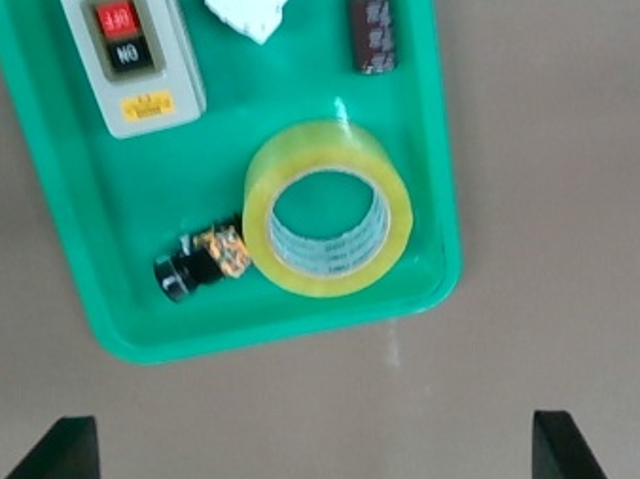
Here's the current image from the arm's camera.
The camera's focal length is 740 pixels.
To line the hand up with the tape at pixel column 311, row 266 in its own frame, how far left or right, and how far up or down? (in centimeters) 2.7 cm to the left, 4.7 cm down
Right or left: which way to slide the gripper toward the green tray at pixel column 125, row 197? left
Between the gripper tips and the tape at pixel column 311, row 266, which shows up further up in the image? the tape at pixel column 311, row 266
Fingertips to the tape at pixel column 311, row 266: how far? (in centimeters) 34.1 cm
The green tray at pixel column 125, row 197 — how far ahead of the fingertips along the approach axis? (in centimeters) 34.5 cm
